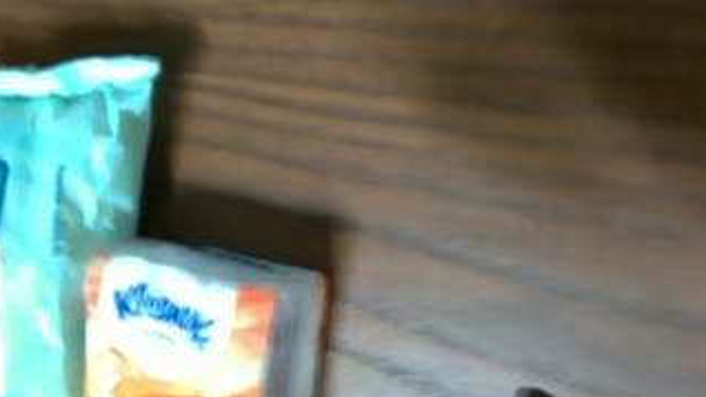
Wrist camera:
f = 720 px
Q: What distance separates point (700, 271) from point (67, 351)?
a) 2 inches b) 3 inches c) 5 inches
A: c
Q: For this image, determine the depth of point (158, 45).
a) 7 inches b) 14 inches
A: a
Q: Let me know the depth of point (67, 351).
a) 7 inches b) 2 inches c) 3 inches d) 12 inches
A: a
Q: For this image, is the camera closer to point (103, 238) or not, when compared with point (696, 72)?
a) Yes b) No
A: b
Q: Looking at this photo, what's the depth of point (294, 225)?
a) 22 inches b) 7 inches c) 12 inches d) 40 inches
A: b
Q: Please compute the straight-line distance between point (158, 45) and point (696, 72).
a) 5 inches b) 10 inches
A: a
Q: camera to point (689, 278) distance pls
a) 9 inches b) 6 inches c) 13 inches
A: b
